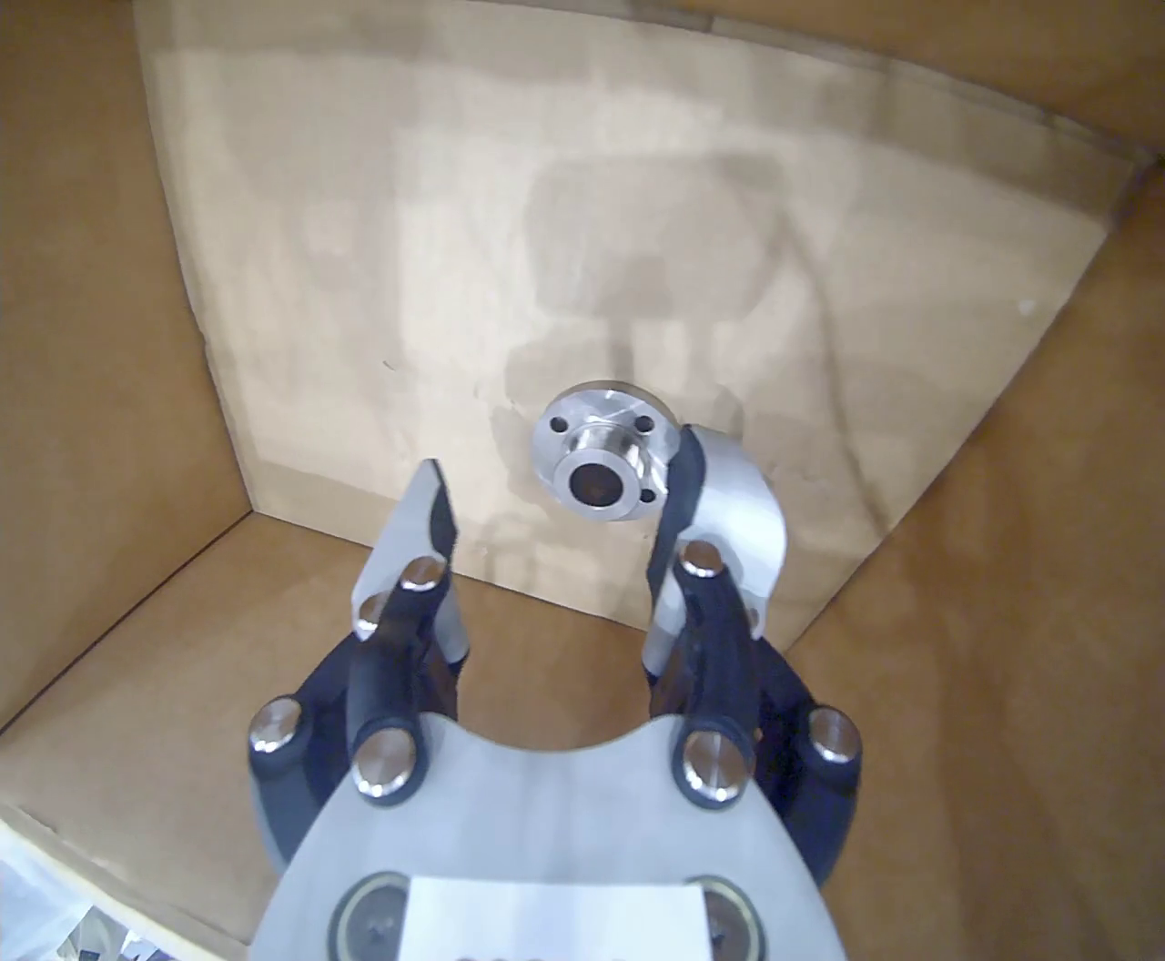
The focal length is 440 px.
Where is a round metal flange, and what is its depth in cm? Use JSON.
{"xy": [604, 445], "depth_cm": 14.4}
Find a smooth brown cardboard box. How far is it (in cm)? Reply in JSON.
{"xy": [127, 489], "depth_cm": 15.9}
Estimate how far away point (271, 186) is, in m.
0.136
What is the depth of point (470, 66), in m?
0.108
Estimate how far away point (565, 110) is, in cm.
10.9
